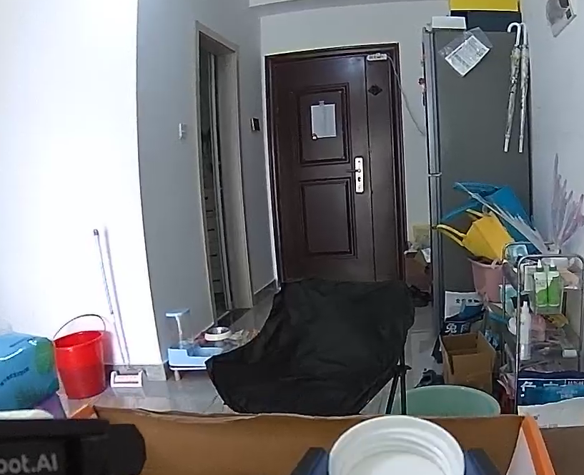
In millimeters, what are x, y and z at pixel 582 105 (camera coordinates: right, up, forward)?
(994, 512, 1658)

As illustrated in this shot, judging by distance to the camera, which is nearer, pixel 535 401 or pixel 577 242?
pixel 535 401

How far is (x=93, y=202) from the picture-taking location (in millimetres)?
2663

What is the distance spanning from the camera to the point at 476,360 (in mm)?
1932

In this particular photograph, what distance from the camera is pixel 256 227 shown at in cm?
431.8

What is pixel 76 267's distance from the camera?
272.7cm

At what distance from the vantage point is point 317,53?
4.431 meters

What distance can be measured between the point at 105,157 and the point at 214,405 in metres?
1.361

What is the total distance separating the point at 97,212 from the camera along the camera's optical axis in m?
2.664

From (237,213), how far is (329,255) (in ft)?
3.378

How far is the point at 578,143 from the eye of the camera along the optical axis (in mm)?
1727

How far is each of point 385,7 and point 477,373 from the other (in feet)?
11.187

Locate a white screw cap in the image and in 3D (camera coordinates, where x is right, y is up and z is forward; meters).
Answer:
(396, 474), at (0.026, -0.062, 0.127)

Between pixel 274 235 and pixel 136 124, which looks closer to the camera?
pixel 136 124

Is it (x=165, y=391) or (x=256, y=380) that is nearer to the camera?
(x=256, y=380)

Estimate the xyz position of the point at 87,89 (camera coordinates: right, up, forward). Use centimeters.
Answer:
(-109.7, 80.5, 260.9)

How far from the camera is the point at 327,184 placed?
4.543 metres

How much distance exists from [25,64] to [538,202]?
2.889m
